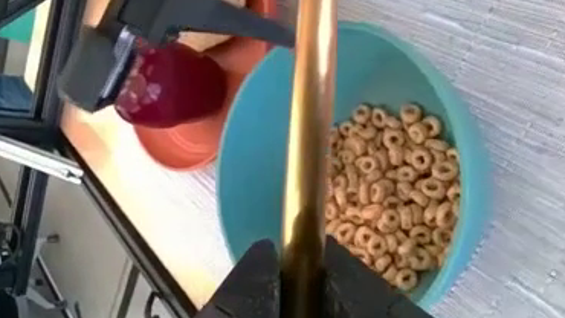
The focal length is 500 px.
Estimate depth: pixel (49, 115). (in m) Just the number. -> 0.688
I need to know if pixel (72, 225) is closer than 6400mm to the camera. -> yes
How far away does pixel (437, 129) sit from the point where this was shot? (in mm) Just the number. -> 259
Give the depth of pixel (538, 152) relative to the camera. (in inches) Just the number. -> 9.5
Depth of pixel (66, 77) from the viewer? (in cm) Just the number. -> 20.7
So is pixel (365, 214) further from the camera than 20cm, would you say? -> yes
